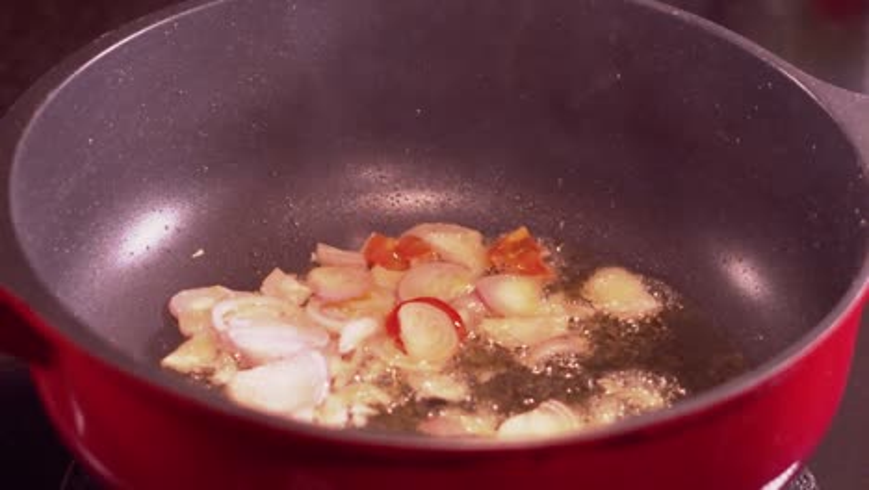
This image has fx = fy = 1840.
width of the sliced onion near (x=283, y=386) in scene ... 0.7 in.
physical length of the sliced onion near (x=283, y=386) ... 1.3 in.
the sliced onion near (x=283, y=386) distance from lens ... 22.8 in.
